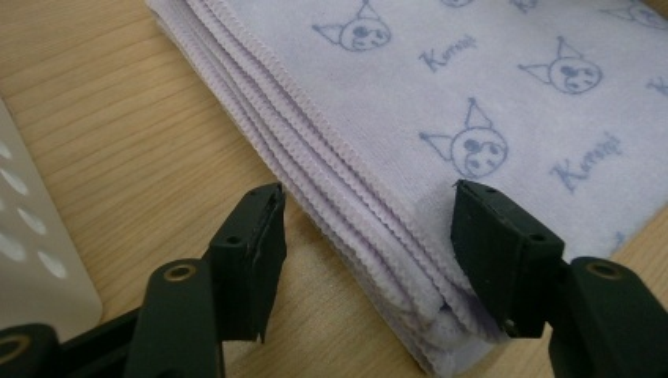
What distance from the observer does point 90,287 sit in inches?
4.02

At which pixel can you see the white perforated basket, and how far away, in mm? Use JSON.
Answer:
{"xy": [32, 268], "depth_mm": 78}

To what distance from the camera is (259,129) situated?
10.0cm

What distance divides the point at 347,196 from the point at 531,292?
0.150 feet

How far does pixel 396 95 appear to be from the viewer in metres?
0.10

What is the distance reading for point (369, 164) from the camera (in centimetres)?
9.3

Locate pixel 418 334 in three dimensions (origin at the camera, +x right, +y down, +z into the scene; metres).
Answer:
(0.021, 0.036, 0.083)

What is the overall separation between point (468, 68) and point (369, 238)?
0.227ft

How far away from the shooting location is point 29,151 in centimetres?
12.7

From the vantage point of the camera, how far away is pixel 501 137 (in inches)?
3.92

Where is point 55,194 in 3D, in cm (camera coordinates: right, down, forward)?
(-9.9, 0.2, 12.0)

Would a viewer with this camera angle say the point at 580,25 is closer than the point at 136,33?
Yes

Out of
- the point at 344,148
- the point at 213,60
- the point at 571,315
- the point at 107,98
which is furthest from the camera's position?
the point at 107,98

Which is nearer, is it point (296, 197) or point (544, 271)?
point (544, 271)

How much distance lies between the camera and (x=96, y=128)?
0.437 feet

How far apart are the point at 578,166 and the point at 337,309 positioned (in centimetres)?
8.3

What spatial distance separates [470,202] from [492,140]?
0.03 metres

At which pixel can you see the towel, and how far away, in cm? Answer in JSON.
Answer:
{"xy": [471, 95], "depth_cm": 10.6}

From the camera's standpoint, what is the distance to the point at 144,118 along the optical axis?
0.14 metres
